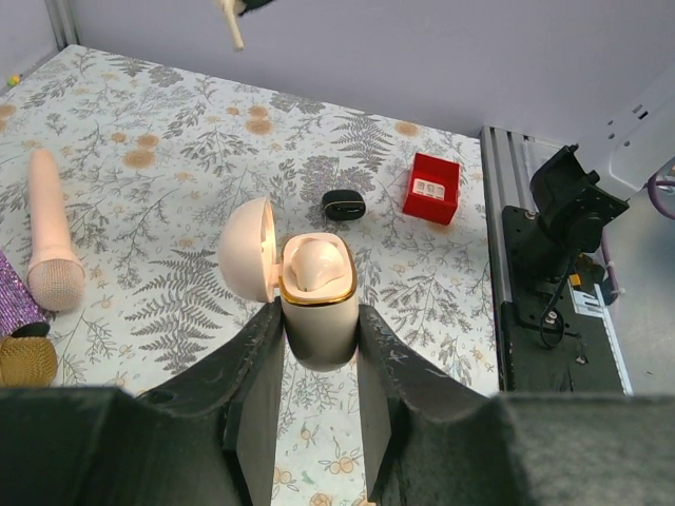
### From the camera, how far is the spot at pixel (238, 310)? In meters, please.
0.460 meters

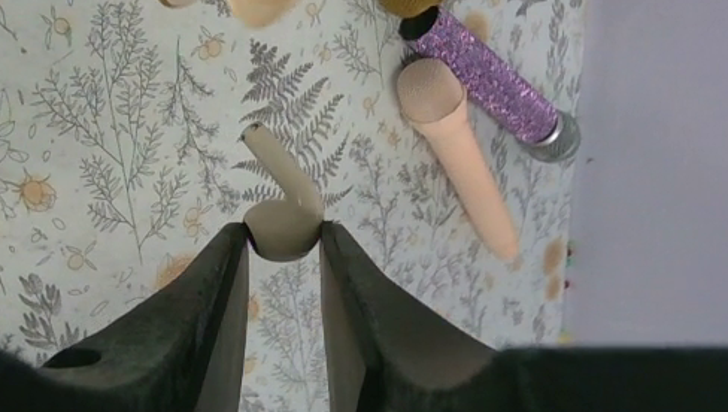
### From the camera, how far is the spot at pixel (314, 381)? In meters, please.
0.520 meters

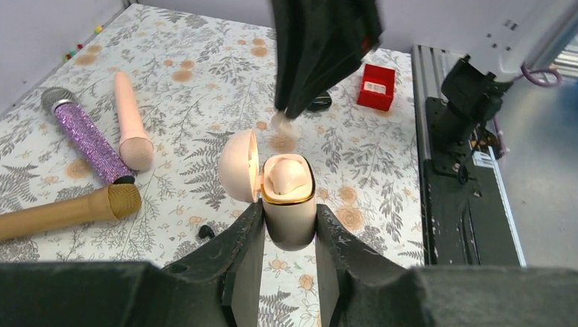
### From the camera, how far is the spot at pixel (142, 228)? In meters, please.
0.426 meters

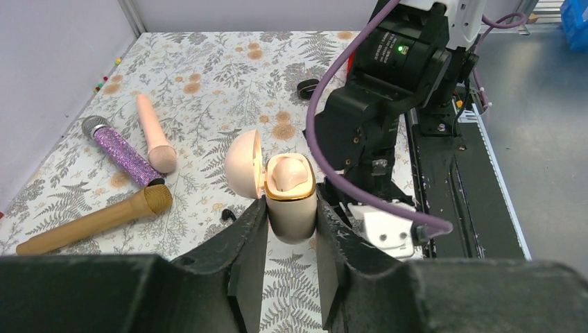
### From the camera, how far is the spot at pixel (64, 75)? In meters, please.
0.650 meters

